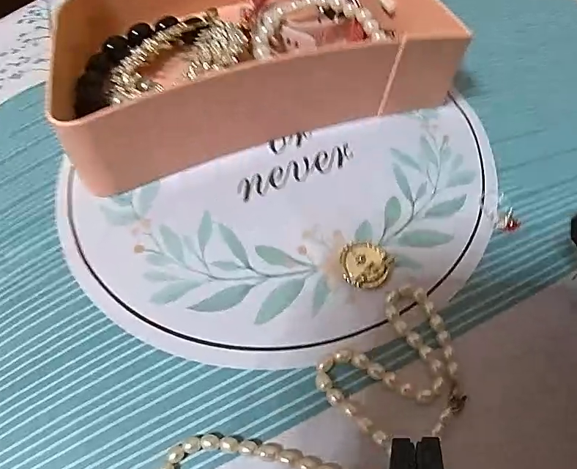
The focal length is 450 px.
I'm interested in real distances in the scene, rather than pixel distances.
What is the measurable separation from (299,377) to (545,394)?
95 mm

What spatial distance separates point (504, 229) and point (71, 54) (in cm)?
22.8

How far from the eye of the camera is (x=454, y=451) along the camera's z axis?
0.437ft

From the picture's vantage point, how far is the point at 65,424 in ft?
0.45

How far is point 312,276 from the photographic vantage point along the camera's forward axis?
0.17 metres

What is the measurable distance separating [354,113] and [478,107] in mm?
73

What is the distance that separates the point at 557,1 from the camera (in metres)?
0.32

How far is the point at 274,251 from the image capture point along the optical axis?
17.3 centimetres

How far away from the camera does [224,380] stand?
147 mm

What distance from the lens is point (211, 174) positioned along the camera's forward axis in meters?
0.19

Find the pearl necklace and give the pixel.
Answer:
(350, 410)

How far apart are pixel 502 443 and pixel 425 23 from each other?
0.647 ft

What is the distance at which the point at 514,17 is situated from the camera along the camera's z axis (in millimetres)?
286

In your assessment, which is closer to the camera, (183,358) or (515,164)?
(183,358)

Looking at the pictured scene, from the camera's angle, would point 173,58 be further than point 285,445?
Yes

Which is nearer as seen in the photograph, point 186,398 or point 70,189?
point 186,398

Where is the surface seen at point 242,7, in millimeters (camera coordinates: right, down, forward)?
(-37, -143, 258)

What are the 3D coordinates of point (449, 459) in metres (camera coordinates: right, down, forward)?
(0.053, 0.076, 0.132)
